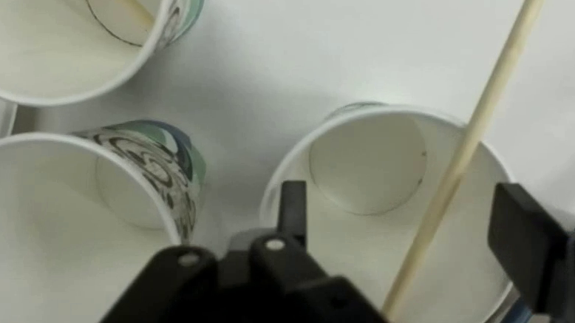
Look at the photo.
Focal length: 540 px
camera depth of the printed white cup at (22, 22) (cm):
22
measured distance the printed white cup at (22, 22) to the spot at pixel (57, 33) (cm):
2
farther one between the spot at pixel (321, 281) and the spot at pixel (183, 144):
spot at pixel (183, 144)
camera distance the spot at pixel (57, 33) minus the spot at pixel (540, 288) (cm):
10
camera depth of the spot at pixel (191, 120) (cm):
29
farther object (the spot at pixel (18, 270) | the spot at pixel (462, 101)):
spot at pixel (462, 101)
